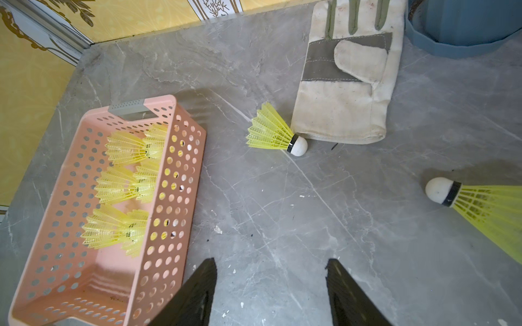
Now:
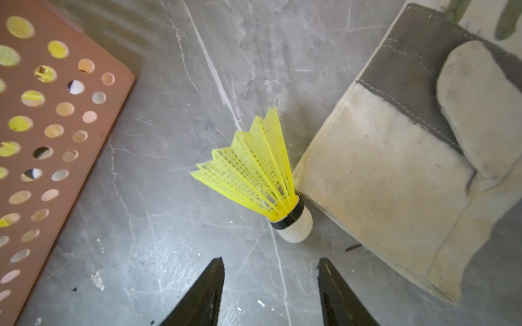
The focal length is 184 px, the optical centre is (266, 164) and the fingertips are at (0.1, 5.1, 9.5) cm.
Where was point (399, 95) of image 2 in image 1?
[321, 75]
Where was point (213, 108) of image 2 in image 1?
[244, 125]
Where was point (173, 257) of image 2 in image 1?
[250, 198]
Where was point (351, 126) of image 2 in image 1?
[307, 98]
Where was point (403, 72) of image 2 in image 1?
[319, 66]
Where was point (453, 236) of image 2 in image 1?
[372, 113]
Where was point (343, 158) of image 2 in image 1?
[310, 111]
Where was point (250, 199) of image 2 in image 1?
[271, 144]
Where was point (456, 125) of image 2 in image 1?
[350, 72]
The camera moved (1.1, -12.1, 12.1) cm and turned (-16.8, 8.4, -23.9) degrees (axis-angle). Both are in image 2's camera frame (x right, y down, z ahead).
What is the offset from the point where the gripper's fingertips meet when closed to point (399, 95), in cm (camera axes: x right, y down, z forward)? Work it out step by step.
In image 1: (321, 75)
Lens distortion: small, but non-square pixels can throw off triangulation
Depth ≈ 13.6 cm
Right of the camera ≈ 9.8 cm
Down from the camera ≈ -4.8 cm
Offset = (right, down, depth) - fingertips = (9.8, -4.8, 13.6) - (0.1, 5.1, 9.5) = (9.7, -9.9, 4.1) cm
Would closing now pinch that exact spot? no
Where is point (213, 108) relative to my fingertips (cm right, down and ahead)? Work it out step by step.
In image 1: (244, 125)
Lens distortion: small
Corrected for the turn = (244, 125) rotated by (16.8, -8.4, 23.9) degrees = (245, 50)
Parallax in y = 50 - 108 = -58 px
Pixels from centre = 50 - 164 = -114 px
Depth = (focal length * move down - pixels from centre * move ahead) / parallax = (184 * (-12.1) - (-114) * 12.1) / (-58) = (-2226.4 - (-1379.4)) / (-58) = -847 / (-58) = 14.6 cm
Right of the camera ≈ -4.3 cm
Down from the camera ≈ -4.2 cm
Offset = (right, down, depth) - fingertips = (-4.3, -4.2, 14.6) - (0.1, 5.1, 9.5) = (-4.4, -9.3, 5.1) cm
Would closing now pinch that exact spot? no
